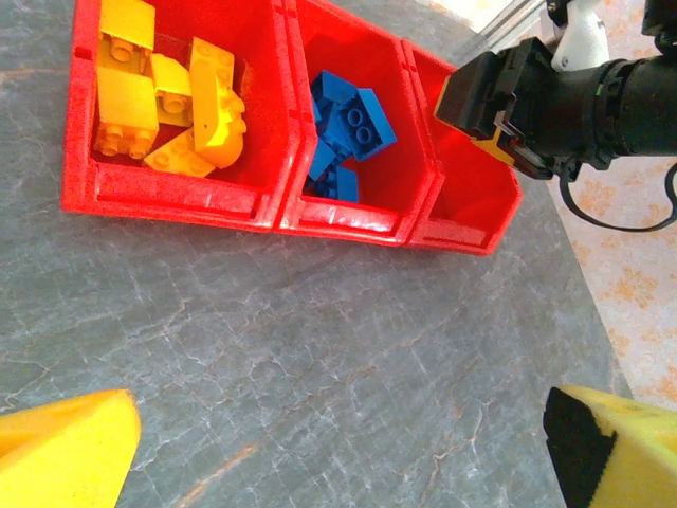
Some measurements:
Of the spot at [476, 354] and the spot at [547, 140], the camera is closer to the spot at [547, 140].
The actual distance between the spot at [555, 85] and the spot at [317, 491] is close to 30.7 centimeters.
When the spot at [555, 85] and the spot at [571, 235] are compared by distance to the camera, the closer is the spot at [555, 85].
The depth of the spot at [647, 269] is 56.0 centimeters.
